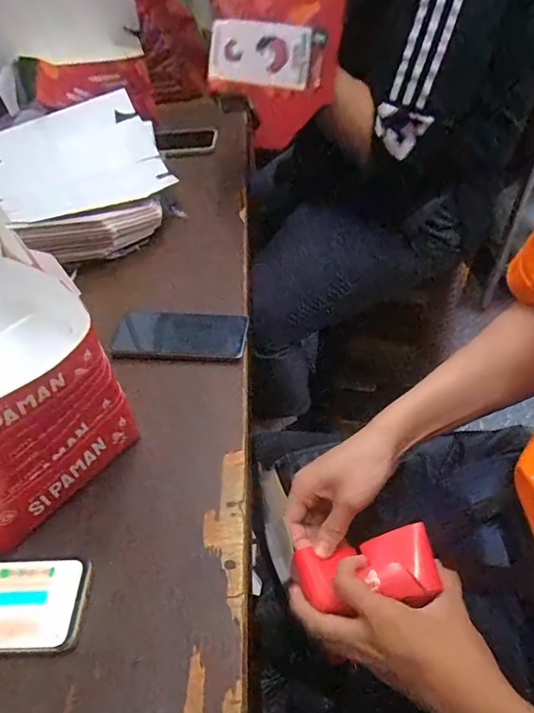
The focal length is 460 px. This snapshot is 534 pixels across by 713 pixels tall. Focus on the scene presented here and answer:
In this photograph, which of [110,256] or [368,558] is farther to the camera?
[110,256]

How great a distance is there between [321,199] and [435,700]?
0.738 m

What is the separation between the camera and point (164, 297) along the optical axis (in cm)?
82.5

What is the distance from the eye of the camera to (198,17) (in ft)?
3.642

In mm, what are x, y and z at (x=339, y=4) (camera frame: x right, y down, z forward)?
(94, -424, 695)

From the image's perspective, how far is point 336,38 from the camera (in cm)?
70.9

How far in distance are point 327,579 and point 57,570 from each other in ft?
0.776

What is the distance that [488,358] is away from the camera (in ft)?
1.442

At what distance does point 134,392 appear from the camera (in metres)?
0.536

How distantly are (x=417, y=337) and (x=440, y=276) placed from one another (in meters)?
0.171

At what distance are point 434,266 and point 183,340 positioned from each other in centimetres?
59.7

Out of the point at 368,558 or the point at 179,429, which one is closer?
the point at 368,558

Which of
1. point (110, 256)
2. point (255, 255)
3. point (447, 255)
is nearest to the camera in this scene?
point (110, 256)

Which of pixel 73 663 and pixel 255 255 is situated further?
pixel 255 255

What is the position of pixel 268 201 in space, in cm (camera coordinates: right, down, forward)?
(0.5, -22.8, 80.7)

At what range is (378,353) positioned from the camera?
43.76 inches

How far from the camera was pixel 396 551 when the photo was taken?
0.369 meters

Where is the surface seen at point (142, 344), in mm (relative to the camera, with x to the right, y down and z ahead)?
(-151, -4, 581)

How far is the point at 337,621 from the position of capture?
337 mm

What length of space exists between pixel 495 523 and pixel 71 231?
63.5 centimetres

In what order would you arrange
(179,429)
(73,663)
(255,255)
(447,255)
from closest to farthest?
(73,663) → (179,429) → (255,255) → (447,255)

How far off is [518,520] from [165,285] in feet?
2.081

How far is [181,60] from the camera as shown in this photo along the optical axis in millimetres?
1104
